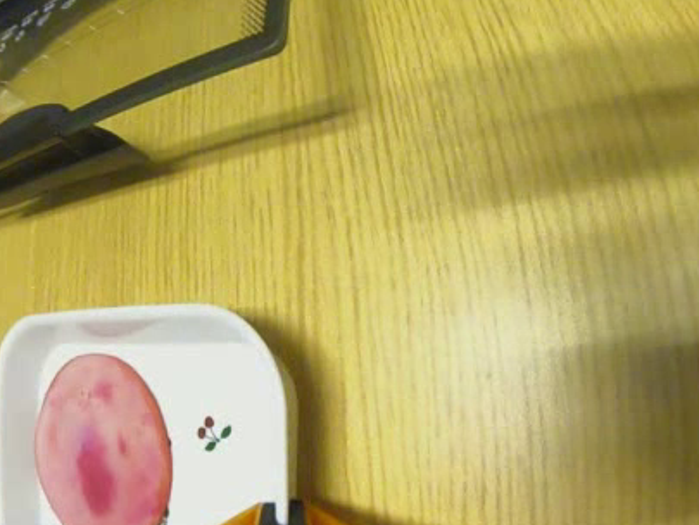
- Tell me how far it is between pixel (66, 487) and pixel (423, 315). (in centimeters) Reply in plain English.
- The estimated distance from pixel (423, 315) to pixel (66, 487) is 15.1 centimetres.
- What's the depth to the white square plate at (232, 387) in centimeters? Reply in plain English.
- In camera coordinates, the white square plate at (232, 387) has a depth of 16.4 centimetres.
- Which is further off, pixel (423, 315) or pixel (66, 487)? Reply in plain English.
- Of pixel (423, 315) and pixel (66, 487), the one sitting further away is pixel (66, 487).
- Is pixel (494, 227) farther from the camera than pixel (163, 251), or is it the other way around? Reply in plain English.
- Of pixel (494, 227) and pixel (163, 251), the one sitting further away is pixel (163, 251).
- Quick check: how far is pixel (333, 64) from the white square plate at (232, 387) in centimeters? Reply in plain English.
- Between pixel (333, 64) and the white square plate at (232, 387), the distance is 12.5 centimetres.
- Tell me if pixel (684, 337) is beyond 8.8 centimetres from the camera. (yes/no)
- yes
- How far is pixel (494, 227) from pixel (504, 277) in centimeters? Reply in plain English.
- The 3D distance between pixel (494, 227) and pixel (504, 277) comes to 1.6 centimetres.
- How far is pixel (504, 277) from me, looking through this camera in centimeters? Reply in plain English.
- Pixel (504, 277) lies at roughly 14.4 centimetres from the camera.
